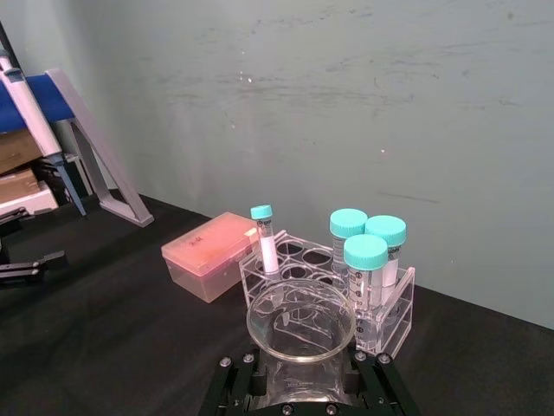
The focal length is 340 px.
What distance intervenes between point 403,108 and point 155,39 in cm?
70.9

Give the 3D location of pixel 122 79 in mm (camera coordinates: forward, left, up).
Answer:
(1118, 509, 428)

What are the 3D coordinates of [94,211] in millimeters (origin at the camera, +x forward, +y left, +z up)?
(691, 370, -6)

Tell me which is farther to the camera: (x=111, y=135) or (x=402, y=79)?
(x=111, y=135)

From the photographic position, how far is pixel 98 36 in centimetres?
110.0

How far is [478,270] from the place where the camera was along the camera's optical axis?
634 mm

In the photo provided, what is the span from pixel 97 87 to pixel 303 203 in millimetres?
934

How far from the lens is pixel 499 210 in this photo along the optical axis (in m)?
0.566

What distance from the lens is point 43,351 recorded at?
378 millimetres

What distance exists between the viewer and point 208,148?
0.987 m

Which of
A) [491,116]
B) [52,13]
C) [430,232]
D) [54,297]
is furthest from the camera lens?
[52,13]

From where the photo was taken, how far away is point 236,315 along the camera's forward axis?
1.279ft

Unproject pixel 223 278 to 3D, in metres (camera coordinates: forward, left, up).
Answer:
(0.416, 0.064, -0.085)

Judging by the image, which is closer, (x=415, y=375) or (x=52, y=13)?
(x=415, y=375)

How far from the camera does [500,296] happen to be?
24.68 inches

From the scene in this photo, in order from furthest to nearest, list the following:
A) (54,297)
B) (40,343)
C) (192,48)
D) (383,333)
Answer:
1. (192,48)
2. (54,297)
3. (40,343)
4. (383,333)

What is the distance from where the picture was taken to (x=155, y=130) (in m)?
1.122

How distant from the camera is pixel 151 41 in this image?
3.089 feet

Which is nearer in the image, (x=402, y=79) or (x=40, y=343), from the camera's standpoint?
(x=40, y=343)

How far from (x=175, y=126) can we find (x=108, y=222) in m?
0.486

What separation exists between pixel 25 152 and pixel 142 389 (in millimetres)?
1738

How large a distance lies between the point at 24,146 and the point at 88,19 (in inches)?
33.26

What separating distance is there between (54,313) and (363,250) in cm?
40.2
